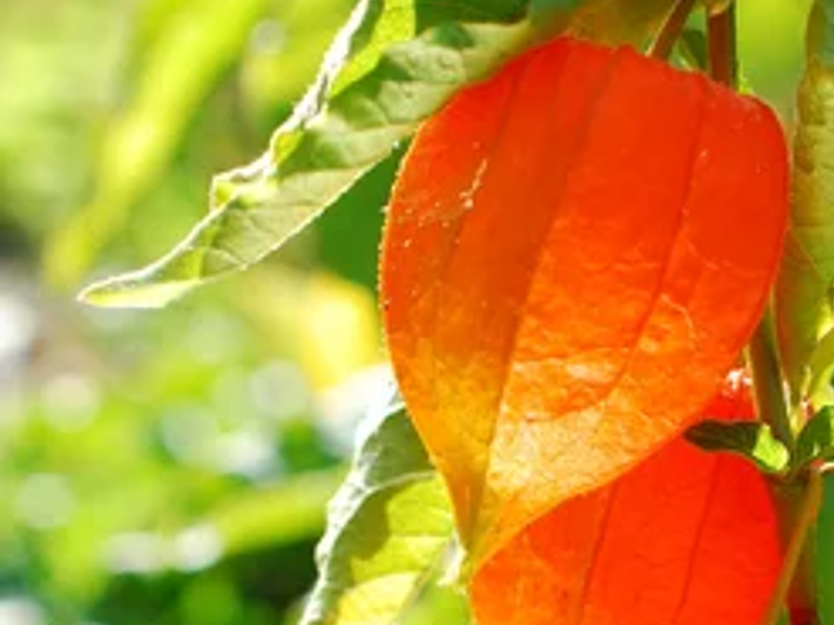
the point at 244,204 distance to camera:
41.8 cm
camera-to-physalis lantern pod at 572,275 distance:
42.4 cm
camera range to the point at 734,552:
45.2 cm
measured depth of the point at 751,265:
42.5 cm
